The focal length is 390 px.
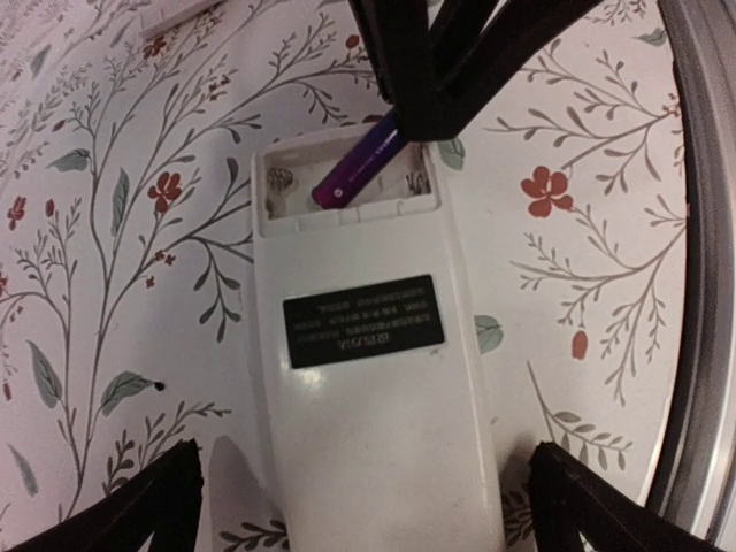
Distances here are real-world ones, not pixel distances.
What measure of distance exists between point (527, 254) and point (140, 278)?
0.126 m

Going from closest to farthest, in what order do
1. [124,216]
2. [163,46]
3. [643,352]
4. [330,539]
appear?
1. [330,539]
2. [643,352]
3. [124,216]
4. [163,46]

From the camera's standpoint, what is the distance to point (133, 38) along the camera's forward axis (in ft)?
0.514

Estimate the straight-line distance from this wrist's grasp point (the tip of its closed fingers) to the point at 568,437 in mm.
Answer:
58

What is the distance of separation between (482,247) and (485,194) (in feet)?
0.058

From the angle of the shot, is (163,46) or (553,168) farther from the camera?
(163,46)

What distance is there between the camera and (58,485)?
0.337ft

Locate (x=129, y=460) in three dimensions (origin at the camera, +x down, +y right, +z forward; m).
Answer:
(0.063, -0.078, 0.104)

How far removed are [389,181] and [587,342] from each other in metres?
0.077

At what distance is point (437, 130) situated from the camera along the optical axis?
0.098 meters

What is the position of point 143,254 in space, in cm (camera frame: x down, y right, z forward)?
(-0.5, -7.7, 12.2)

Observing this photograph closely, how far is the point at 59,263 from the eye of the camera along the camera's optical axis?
0.125 metres

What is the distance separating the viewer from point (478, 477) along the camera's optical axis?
80 millimetres

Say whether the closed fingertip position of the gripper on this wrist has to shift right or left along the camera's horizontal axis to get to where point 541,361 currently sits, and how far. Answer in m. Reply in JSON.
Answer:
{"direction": "right", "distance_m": 0.050}

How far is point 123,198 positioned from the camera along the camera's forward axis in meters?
0.129

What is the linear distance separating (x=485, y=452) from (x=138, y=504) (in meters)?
0.078

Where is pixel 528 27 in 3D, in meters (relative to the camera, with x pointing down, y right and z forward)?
(-0.055, 0.037, 0.072)

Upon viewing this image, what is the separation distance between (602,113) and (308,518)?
162 mm

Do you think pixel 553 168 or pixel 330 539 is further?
pixel 553 168

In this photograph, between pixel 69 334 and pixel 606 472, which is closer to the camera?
pixel 606 472

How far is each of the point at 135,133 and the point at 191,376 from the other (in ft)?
0.335

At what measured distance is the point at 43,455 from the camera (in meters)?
0.106

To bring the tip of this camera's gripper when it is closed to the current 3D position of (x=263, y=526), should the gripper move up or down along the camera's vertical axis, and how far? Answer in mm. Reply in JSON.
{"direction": "down", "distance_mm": 24}

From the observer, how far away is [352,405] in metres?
0.087

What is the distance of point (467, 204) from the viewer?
0.382 feet

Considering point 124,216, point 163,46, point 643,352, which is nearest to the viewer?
point 643,352

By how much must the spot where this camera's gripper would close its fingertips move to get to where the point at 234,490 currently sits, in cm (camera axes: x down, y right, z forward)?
(1.4, -3.9, 0.6)
